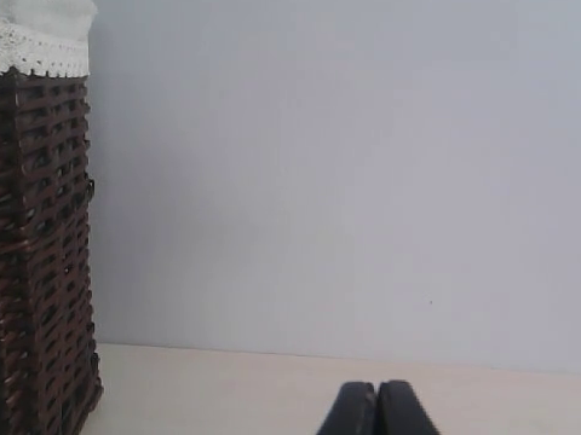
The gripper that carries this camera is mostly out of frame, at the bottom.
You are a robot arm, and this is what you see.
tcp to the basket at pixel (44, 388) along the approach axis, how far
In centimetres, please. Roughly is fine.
Around 26 cm to go.
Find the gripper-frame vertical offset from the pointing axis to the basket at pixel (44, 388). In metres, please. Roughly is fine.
Move the gripper 0.16 m down.
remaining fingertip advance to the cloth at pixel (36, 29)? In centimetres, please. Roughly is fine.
Roughly 29 cm ahead of the tips.
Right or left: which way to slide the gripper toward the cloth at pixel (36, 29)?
Easy: left.
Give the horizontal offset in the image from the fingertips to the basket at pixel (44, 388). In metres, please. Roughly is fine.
0.23 m to the left, approximately.
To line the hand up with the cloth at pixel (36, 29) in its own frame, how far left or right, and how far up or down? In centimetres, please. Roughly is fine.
Move 20 cm to the left and 8 cm up.
